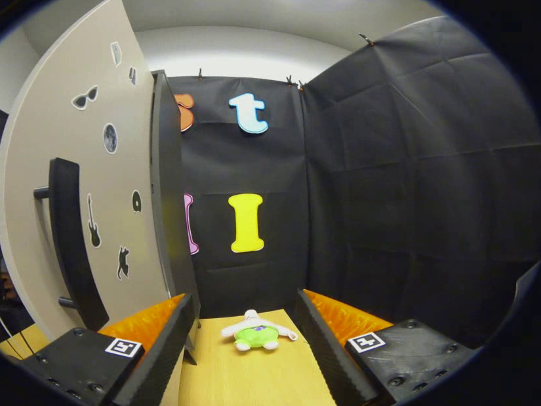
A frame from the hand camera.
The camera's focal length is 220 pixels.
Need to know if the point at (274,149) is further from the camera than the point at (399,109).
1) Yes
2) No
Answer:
1
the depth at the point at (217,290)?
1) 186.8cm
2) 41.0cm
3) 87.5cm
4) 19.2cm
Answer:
3
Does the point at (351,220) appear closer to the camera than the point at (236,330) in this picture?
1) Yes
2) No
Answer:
2
